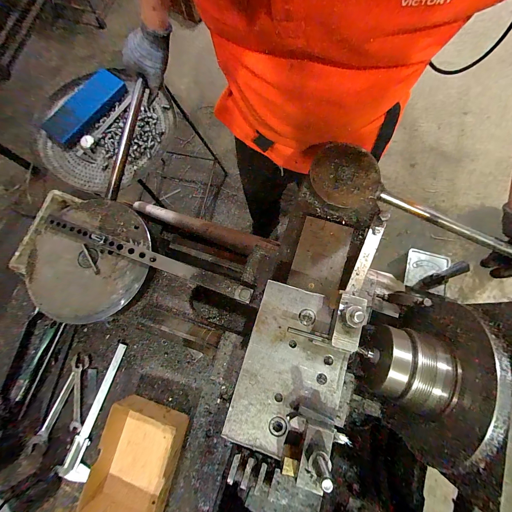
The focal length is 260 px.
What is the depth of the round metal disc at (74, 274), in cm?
37.9
